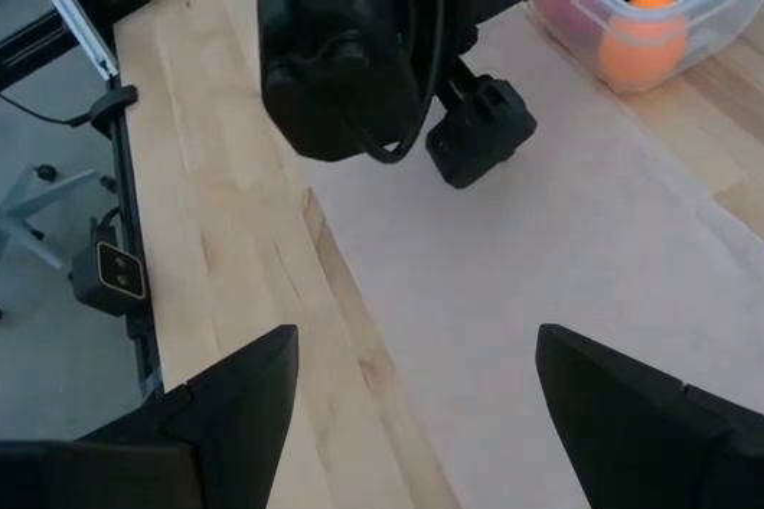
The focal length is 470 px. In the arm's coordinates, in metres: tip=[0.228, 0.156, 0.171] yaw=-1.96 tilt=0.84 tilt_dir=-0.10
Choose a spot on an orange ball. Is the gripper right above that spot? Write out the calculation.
Orange ball: at (642, 45)
Spot straight below the gripper: (498, 426)
Offset right in the picture ≈ 0.119 m
Offset up in the picture ≈ 0.226 m
Picture right, in the arm's axes = (cos(yaw), sin(yaw)) = (cos(-1.96), sin(-1.96)) = (-0.379, -0.925)
Picture up, in the arm's axes = (-sin(yaw), cos(yaw)) = (0.925, -0.379)
Move = offset right · picture right + offset up · picture up = 0.119 · (-0.379, -0.925) + 0.226 · (0.925, -0.379) = (0.164, -0.196) m
Target = tip + move = (0.228, 0.156) + (0.164, -0.196) = (0.392, -0.040) m
Distance to move = √(0.164² + (-0.196)²) = 0.256 m
Lined up (within 0.02 m)? 0.256 ≥ 0.02, so no
